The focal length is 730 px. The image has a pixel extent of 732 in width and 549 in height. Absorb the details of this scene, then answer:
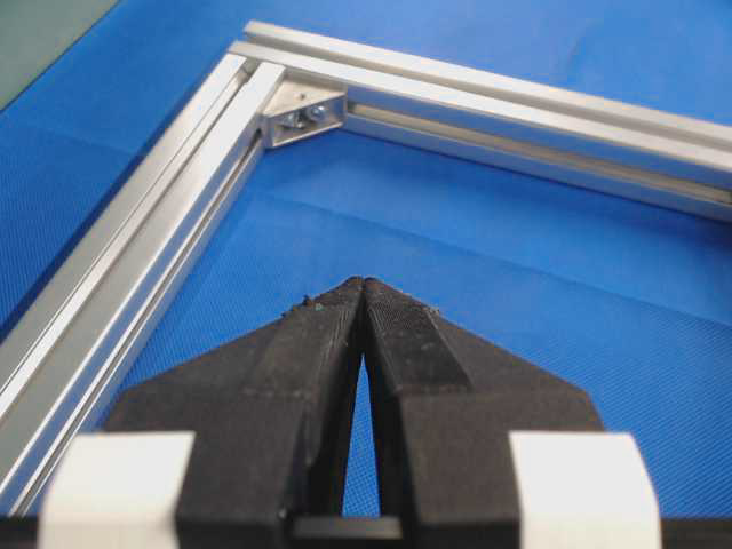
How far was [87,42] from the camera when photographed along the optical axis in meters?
0.378

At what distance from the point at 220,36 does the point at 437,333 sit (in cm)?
32.4

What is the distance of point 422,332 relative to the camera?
0.103m

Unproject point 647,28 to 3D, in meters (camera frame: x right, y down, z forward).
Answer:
(0.165, -0.135, 0.405)

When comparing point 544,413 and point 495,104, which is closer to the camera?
point 544,413

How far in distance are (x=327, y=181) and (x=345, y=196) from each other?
1.2 cm

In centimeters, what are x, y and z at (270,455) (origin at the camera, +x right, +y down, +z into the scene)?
(-0.7, 1.7, 6.5)

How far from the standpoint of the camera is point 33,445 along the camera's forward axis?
210mm

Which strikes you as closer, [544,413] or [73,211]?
[544,413]

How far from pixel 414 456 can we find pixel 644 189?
0.892 ft

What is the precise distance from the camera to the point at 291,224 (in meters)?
0.299

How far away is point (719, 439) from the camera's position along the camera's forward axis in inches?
9.49

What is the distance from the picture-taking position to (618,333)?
268mm

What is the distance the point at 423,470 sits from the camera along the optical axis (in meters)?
0.064

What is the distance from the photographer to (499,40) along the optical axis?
39.1 cm

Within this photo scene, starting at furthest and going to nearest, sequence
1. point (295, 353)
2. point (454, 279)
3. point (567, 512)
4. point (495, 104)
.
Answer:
point (495, 104)
point (454, 279)
point (295, 353)
point (567, 512)

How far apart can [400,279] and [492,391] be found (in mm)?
206

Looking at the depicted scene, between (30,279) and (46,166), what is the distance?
2.54 inches

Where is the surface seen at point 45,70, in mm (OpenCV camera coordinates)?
(-154, -100, 364)

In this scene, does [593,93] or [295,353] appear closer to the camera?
[295,353]

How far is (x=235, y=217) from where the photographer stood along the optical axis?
0.985 ft

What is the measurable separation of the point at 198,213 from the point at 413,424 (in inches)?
8.91

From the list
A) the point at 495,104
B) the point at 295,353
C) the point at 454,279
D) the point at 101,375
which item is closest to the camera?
the point at 295,353
